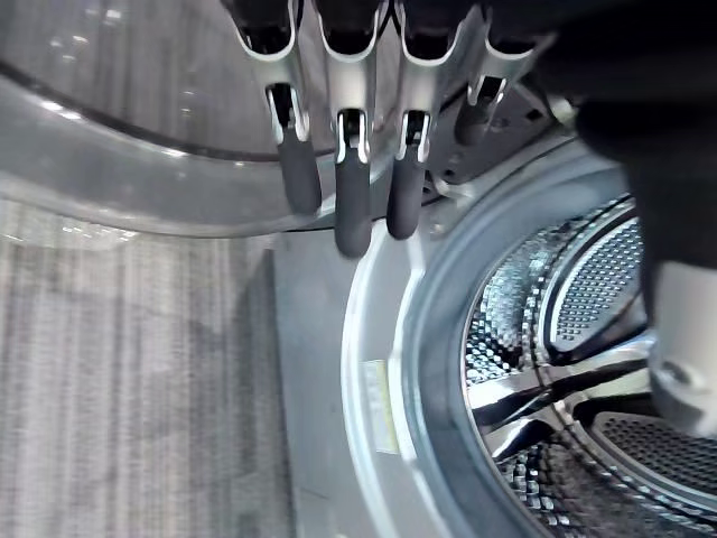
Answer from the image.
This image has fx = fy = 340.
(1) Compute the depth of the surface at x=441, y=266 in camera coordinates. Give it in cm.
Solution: That's 31.0 centimeters.
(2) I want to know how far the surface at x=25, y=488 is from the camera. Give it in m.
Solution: The camera is 0.308 meters from the surface at x=25, y=488.
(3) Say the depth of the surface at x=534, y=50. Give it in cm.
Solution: The camera is 6.5 centimeters from the surface at x=534, y=50.
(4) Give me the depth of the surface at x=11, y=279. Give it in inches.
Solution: It's about 14.2 inches away.
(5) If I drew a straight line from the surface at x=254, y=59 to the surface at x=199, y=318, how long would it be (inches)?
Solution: It comes to 18.0 inches.
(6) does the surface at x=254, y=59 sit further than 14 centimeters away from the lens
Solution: No.
